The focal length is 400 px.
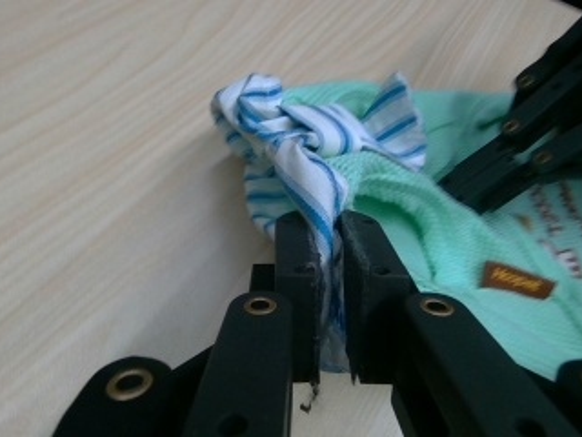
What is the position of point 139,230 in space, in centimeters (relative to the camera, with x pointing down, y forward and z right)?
(0.5, 17.3, -6.7)

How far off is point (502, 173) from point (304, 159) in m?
0.113

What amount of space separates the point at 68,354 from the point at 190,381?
10.7 cm

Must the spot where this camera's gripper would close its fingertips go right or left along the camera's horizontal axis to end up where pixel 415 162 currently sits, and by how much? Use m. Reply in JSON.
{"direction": "right", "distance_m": 0.041}

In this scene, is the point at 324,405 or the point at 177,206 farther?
the point at 177,206

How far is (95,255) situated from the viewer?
0.539 ft

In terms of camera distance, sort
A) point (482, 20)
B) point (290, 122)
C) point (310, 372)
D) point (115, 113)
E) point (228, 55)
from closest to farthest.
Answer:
point (310, 372) → point (290, 122) → point (115, 113) → point (228, 55) → point (482, 20)

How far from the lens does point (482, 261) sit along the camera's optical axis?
17.4 cm

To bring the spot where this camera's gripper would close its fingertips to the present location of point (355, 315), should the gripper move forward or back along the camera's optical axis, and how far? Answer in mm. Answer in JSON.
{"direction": "back", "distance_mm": 32}

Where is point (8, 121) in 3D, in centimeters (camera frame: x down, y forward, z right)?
(-4.8, 19.4, -14.1)

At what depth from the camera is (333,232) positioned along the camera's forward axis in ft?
0.330

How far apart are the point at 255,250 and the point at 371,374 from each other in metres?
0.104

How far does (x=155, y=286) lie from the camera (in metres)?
0.161

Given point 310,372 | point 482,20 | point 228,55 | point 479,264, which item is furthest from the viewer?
point 482,20

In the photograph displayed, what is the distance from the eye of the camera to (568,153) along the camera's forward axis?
0.159 metres

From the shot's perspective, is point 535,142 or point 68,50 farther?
point 68,50

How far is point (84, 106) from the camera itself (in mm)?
206

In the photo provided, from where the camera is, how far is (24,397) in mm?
134

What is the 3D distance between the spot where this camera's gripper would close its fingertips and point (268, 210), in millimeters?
42

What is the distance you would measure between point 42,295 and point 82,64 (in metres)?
0.138

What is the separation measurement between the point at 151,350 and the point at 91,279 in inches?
1.54

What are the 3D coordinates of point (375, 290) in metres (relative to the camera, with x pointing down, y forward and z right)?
(0.014, 0.076, 0.016)

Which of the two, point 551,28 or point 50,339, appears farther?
point 551,28

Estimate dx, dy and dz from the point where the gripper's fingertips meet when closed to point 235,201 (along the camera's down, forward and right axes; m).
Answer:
(-0.016, 0.075, -0.036)

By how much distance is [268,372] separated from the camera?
0.055 m

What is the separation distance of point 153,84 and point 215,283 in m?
0.125

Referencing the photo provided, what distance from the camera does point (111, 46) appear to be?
0.233 meters
